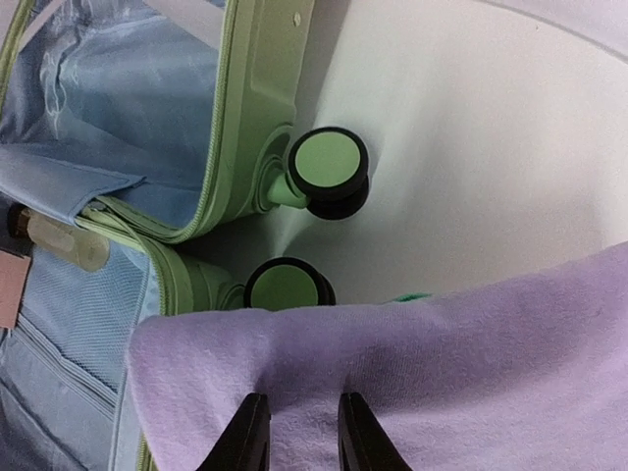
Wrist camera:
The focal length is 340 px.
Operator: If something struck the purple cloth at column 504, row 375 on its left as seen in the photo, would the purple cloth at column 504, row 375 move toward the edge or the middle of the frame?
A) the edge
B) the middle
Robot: A
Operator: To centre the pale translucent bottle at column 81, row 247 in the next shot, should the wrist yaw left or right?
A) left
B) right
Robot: A
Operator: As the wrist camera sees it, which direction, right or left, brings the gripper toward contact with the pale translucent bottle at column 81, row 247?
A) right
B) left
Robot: B
